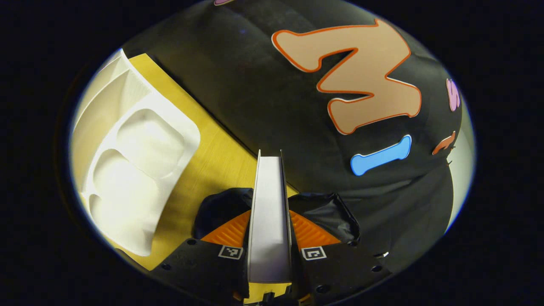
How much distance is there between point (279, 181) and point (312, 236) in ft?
0.233

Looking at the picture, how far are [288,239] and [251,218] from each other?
3.6cm

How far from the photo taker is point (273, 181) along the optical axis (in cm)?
13.6

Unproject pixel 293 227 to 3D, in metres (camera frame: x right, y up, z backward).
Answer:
(0.017, -0.064, -0.092)

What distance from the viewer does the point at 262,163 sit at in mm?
156

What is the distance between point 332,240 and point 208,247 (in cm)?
8.1

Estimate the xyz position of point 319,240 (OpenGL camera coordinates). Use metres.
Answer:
(0.034, -0.068, -0.073)

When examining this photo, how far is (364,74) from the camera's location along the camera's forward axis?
160mm

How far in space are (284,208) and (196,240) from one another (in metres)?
0.078

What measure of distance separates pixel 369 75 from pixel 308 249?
0.974 feet

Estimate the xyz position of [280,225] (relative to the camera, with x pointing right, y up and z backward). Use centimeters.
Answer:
(0.8, -6.4, -9.6)

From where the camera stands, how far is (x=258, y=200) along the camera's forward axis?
0.117 meters

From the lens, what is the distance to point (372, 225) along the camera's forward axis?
434mm

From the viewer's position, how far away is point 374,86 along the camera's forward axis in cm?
17.1

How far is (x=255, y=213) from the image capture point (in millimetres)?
104

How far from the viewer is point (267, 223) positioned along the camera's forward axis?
0.097 m

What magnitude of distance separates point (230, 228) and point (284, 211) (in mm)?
49

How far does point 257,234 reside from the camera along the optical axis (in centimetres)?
8.7
